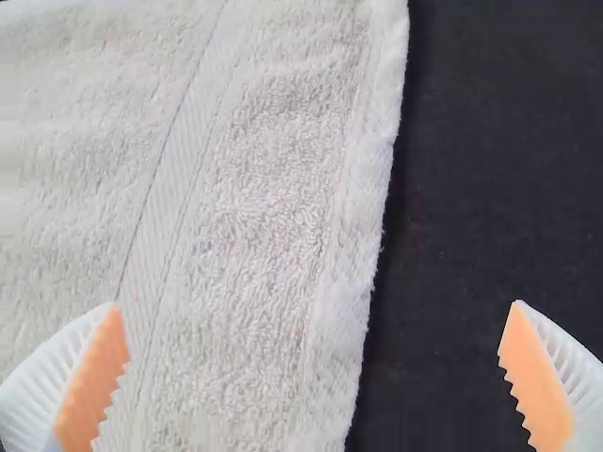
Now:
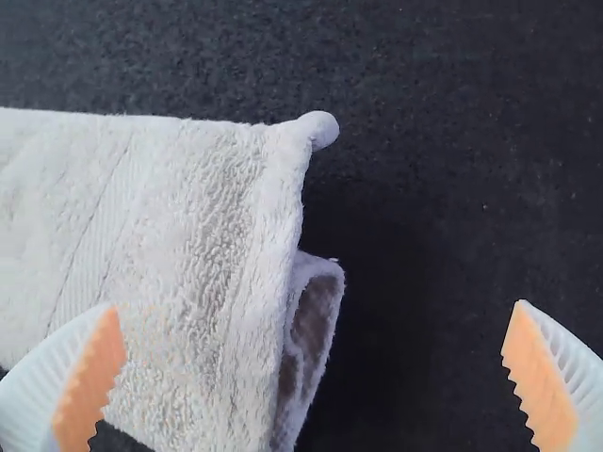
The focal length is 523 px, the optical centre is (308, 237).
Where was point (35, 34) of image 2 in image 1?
out of view
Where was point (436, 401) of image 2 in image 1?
out of view
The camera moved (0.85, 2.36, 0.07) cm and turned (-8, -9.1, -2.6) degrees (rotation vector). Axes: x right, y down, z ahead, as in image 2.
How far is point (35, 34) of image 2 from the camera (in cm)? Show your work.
In image 1: out of view, so can't triangulate
Depth ≈ 22.3 cm
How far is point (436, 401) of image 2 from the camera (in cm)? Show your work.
In image 1: out of view, so can't triangulate
Depth ≈ 14.1 cm
